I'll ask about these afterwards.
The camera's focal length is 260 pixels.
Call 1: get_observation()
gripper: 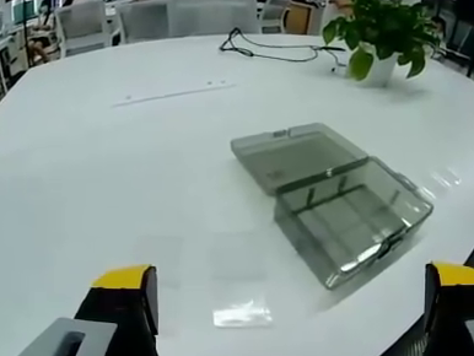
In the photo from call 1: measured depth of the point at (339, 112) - 508 mm
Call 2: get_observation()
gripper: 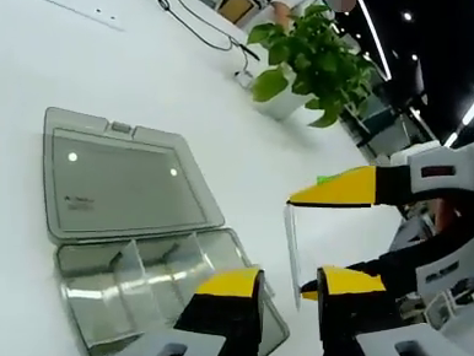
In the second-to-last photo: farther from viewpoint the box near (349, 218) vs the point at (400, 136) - the point at (400, 136)
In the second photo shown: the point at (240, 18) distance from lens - 3573 mm
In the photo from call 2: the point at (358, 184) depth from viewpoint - 123 mm
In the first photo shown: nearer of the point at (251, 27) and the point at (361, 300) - the point at (361, 300)
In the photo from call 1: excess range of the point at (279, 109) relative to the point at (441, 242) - 248 mm
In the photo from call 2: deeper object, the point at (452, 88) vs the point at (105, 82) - the point at (452, 88)
